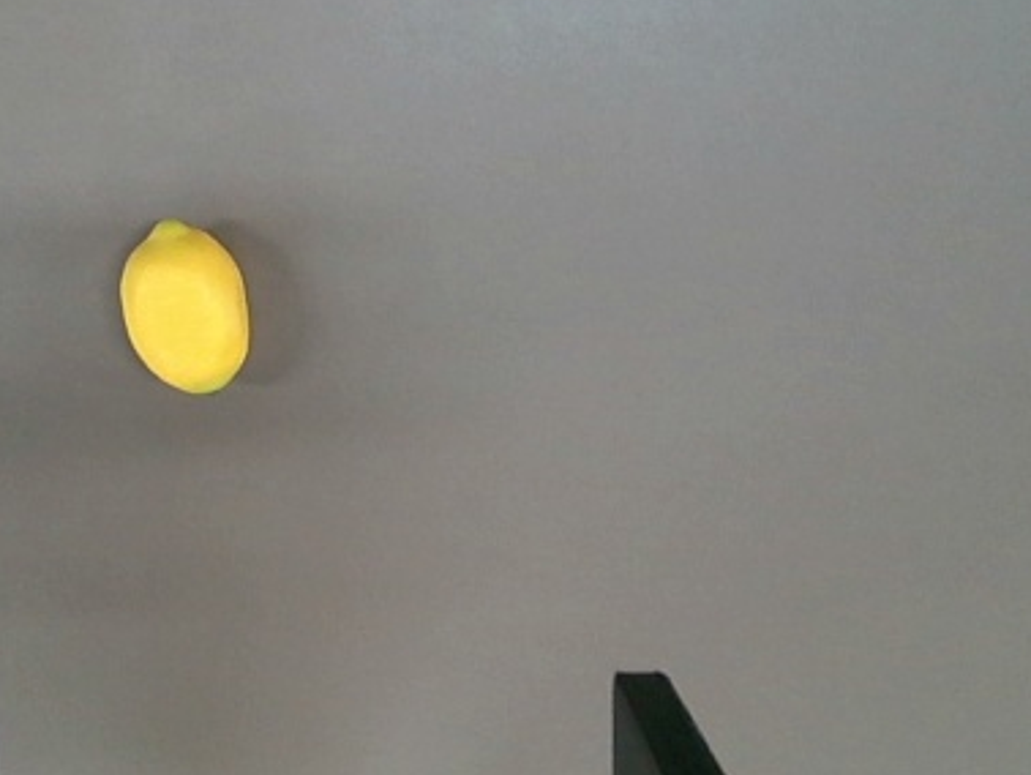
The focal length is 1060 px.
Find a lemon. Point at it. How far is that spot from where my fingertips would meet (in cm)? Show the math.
Where the fingertips would meet: pixel (302, 694), depth ≈ 16.4 cm
Lemon: pixel (186, 317), depth ≈ 52.4 cm
Ahead = object depth - fingertip depth = 52.4 - 16.4 = 36.0 cm
Right of the fingertips ≈ -8.1 cm
Down from the fingertips ≈ -5.6 cm
Distance = √(ahead² + right² + down²) = √(36.0² + (-8.1)² + (-5.6)²) = 37.3 cm
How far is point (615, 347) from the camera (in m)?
0.582
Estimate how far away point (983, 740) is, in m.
0.632
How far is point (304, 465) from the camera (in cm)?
60.1
